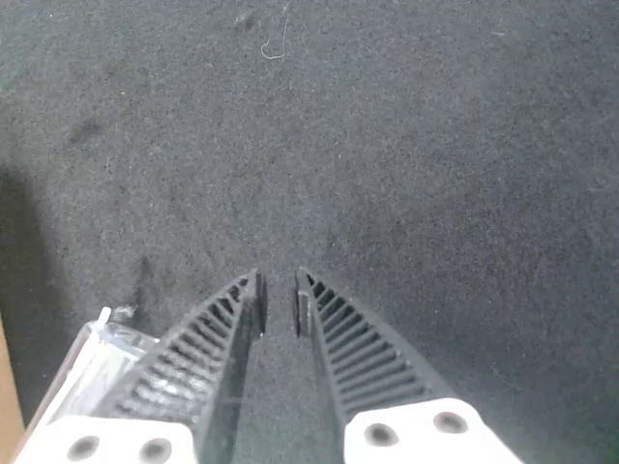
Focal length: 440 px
In terms of distance to the camera, between the spot at pixel (64, 136) and the spot at pixel (584, 359) the larger belongs to the spot at pixel (64, 136).
The image puts the spot at pixel (508, 360) at a depth of 6 in.
The distance between the lens and the spot at pixel (260, 130) is 7 in.
The camera is separated from the spot at pixel (76, 348) by 6 in.
The distance separating the spot at pixel (64, 136) and the spot at pixel (597, 18) is roughly 9 in.
